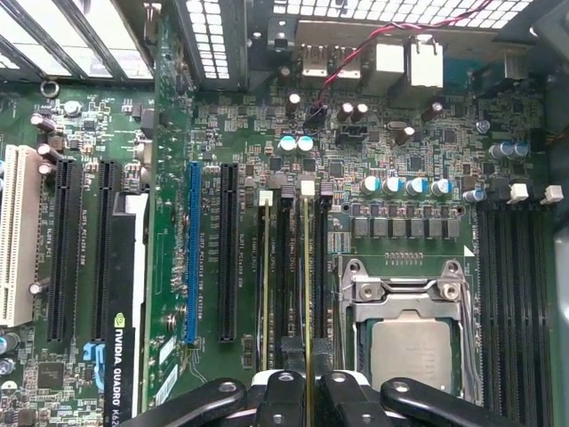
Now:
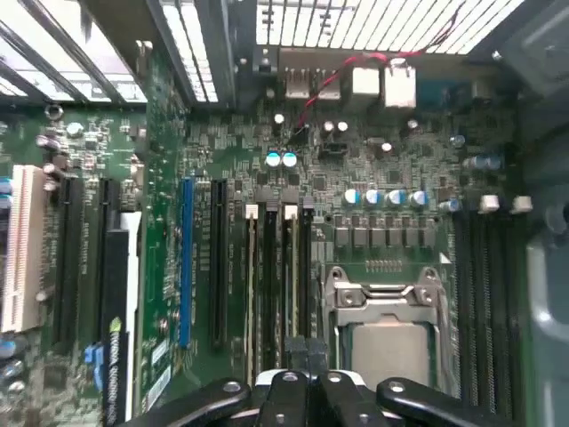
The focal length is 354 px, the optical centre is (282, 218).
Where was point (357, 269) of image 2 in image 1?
[376, 262]
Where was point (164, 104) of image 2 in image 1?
[174, 75]
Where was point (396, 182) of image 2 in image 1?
[418, 170]
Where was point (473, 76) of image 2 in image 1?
[503, 54]
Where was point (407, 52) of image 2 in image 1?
[437, 26]
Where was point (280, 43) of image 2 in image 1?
[299, 12]
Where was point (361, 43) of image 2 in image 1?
[388, 13]
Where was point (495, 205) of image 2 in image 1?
[525, 194]
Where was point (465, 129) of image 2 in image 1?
[490, 114]
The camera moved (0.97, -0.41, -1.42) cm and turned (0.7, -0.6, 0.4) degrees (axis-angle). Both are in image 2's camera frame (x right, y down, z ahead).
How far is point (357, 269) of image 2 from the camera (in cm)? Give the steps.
In image 1: (376, 262)
Lens distortion: small
Corrected for the turn = (376, 262) rotated by (-0.7, 0.6, -0.4) degrees = (380, 266)
Shift in x = 380 - 357 = 23 px
Pixels from centre = 380 - 282 = 98 px
Depth = (focal length * move right - pixels from centre * move ahead) / shift = (354 * 0.97 - 98 * (-1.42)) / 23 = (343.38 - (-139.16)) / 23 = 482.54 / 23 = 21.0 cm
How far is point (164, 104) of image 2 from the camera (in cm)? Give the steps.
In image 1: (174, 75)
Lens distortion: small
Corrected for the turn = (174, 75) rotated by (-0.7, 0.6, -0.4) degrees = (178, 81)
Shift in y = 81 - 104 = -23 px
Pixels from centre = 81 - 218 = -137 px
Depth = (focal length * move down - pixels from centre * move ahead) / shift = (354 * (-0.41) - (-137) * (-1.42)) / (-23) = (-145.14 - 194.54) / (-23) = -339.68 / (-23) = 14.8 cm
